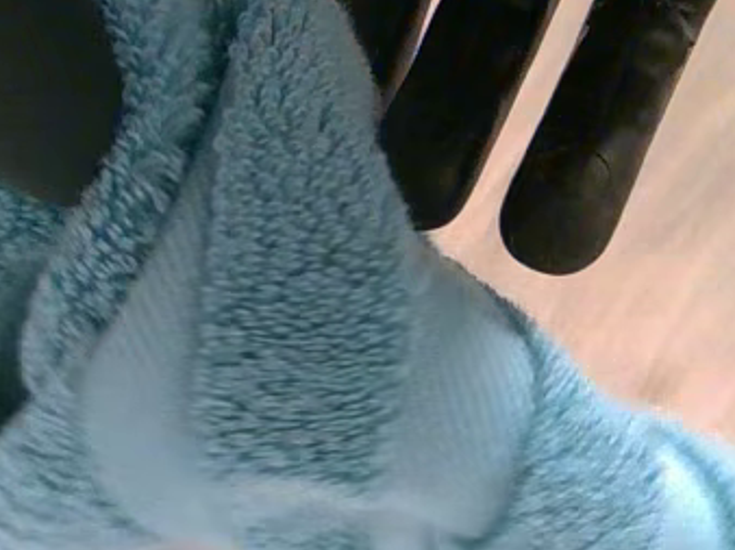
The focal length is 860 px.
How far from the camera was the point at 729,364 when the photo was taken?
0.660m

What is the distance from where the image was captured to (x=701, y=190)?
661mm

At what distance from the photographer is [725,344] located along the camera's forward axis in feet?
2.168

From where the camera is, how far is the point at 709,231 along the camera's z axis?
0.660m

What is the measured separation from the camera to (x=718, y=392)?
665 mm

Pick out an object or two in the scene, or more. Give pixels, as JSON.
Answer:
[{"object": "towel", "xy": [279, 364]}]
